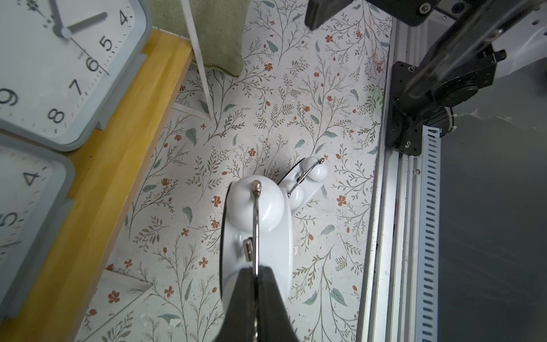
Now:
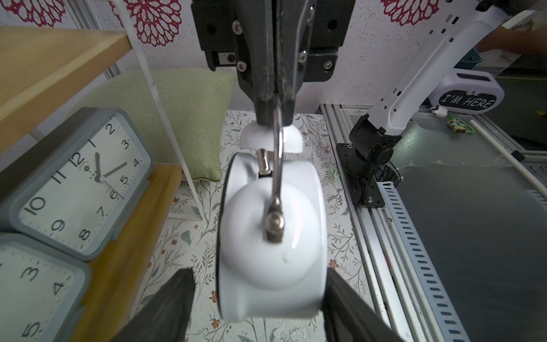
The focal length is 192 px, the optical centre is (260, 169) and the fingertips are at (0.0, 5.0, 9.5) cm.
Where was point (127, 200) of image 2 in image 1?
[114, 77]
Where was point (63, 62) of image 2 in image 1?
out of view
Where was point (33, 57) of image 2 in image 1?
out of view
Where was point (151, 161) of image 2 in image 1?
[147, 23]
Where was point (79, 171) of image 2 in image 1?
[19, 8]
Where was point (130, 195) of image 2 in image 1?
[117, 71]
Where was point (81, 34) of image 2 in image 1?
out of view
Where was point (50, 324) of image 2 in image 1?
[31, 214]
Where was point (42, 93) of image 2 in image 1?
out of view
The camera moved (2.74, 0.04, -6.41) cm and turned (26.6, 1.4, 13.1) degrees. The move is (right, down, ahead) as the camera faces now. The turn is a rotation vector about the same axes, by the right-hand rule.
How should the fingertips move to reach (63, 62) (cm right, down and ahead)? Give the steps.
Match in image 1: out of view, so can't triangulate
Depth by eye ≈ 13.1 cm
Right of the camera ≈ -13.5 cm
Down from the camera ≈ -6.9 cm
Offset = (right, down, depth) − fingertips = (-13.5, -6.9, 13.1) − (0.0, 5.0, 9.5) = (-13.5, -11.9, 3.6) cm
Between the fingers? no
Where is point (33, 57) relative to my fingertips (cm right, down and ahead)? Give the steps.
Match in image 1: out of view, so can't triangulate
Depth by eye ≈ 13.3 cm
Right of the camera ≈ -15.8 cm
Down from the camera ≈ -7.3 cm
Offset = (right, down, depth) − fingertips = (-15.8, -7.3, 13.3) − (0.0, 5.0, 9.5) = (-15.8, -12.3, 3.8) cm
Between the fingers? no
